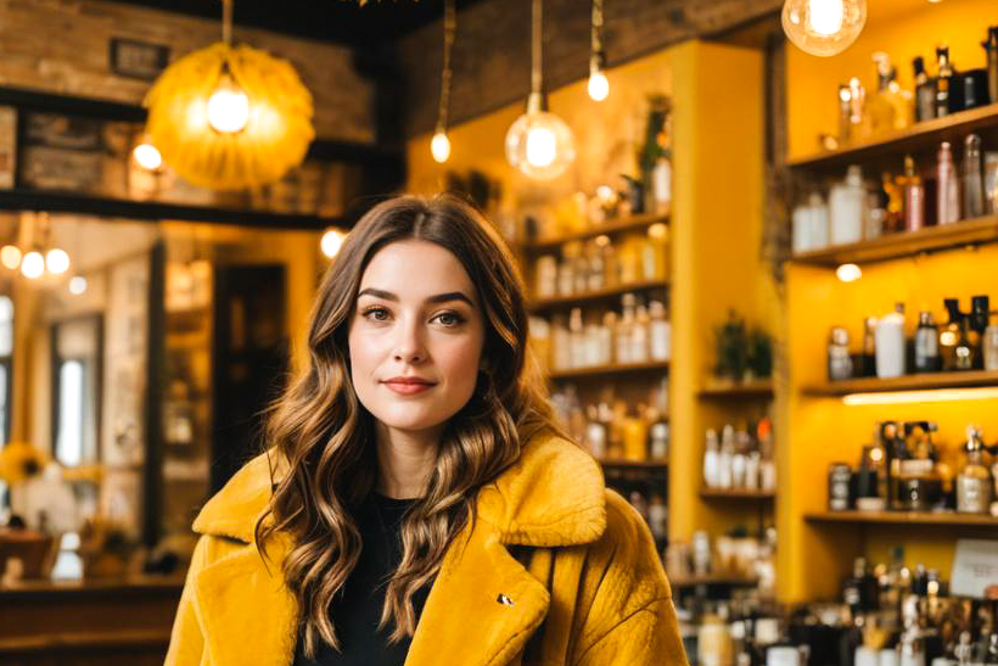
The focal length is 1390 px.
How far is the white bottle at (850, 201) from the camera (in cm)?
507.4
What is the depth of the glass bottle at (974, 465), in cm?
467.2
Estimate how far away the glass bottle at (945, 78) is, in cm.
468.8
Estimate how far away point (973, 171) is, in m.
4.62
